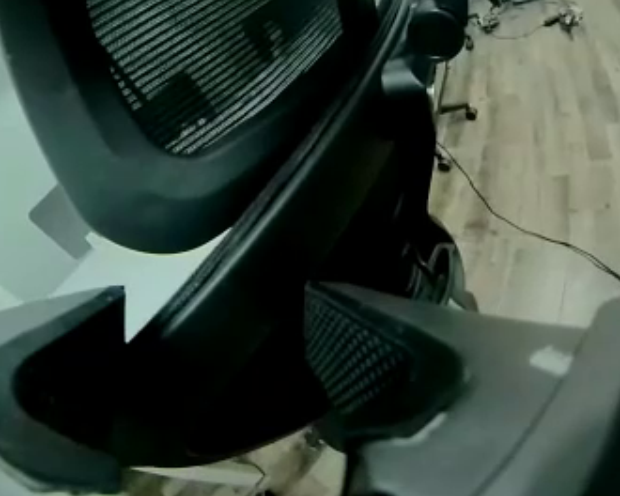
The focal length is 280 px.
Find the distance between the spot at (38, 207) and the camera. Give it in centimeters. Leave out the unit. 60.9
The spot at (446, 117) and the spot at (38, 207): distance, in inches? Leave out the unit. 76.1
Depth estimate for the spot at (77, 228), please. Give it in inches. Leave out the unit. 28.5
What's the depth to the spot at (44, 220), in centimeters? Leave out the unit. 63.3
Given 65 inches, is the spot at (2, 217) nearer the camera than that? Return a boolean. true
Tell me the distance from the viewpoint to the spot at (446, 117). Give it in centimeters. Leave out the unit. 150.5
